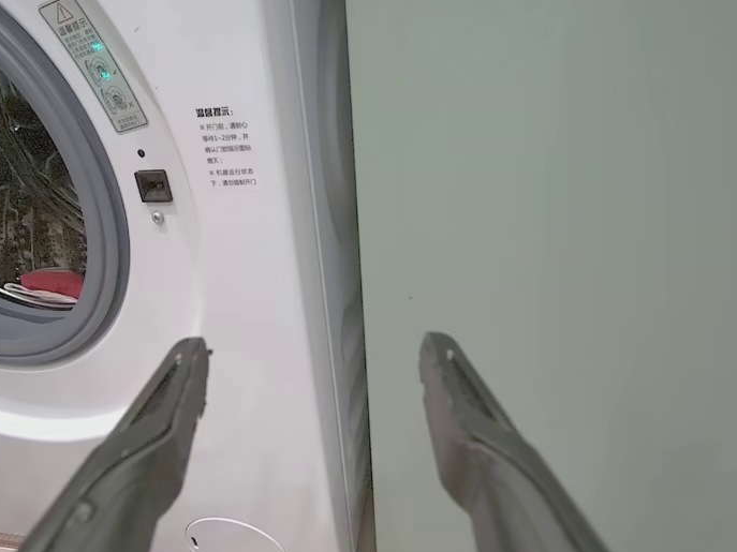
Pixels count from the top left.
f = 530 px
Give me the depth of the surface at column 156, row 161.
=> 32.4 centimetres
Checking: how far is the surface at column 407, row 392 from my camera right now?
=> 38.4 centimetres
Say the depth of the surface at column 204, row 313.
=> 36.1 centimetres
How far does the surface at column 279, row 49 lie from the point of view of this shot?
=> 26.6 centimetres
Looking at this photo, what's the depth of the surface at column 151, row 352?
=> 41.8 centimetres
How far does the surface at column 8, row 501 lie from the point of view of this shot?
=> 55.4 centimetres
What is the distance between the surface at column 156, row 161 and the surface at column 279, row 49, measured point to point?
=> 11.7 centimetres
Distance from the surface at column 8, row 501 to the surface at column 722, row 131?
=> 73.4 centimetres
